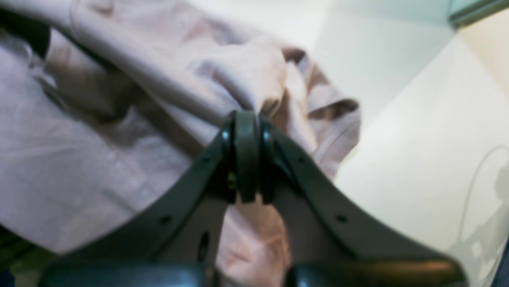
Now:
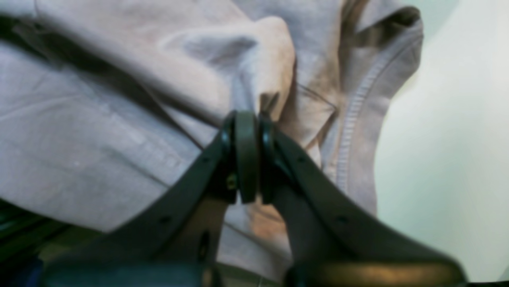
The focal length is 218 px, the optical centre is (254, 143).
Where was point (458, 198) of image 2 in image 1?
hidden
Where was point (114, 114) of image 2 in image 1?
[118, 162]
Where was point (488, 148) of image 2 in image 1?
[410, 208]
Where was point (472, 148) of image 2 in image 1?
[398, 207]
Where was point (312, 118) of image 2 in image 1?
hidden
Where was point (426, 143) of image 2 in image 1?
[365, 201]
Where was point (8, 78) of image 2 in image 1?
[31, 124]
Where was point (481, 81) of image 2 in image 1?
[406, 156]
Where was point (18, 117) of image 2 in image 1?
[34, 158]
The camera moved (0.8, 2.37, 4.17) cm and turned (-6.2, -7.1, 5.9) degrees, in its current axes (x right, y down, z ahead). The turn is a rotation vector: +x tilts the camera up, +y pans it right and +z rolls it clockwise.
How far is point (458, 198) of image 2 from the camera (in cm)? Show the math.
Match in image 1: hidden, so can't triangulate
Depth by eye ~ 18.7 cm
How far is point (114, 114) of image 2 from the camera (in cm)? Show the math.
Match in image 1: (118, 162)
Lens distortion: small
Corrected for the turn = (118, 162) rotated by (6.2, 7.1, -5.9) degrees = (155, 149)
Shift in x = 155 - 114 = 41 px
Pixels from centre = 155 - 254 = -99 px
Depth = (focal length * move right - pixels from centre * move ahead) / shift = (218 * 0.8 - (-99) * 4.17) / 41 = (174.4 - (-412.83)) / 41 = 587.23 / 41 = 14.3 cm
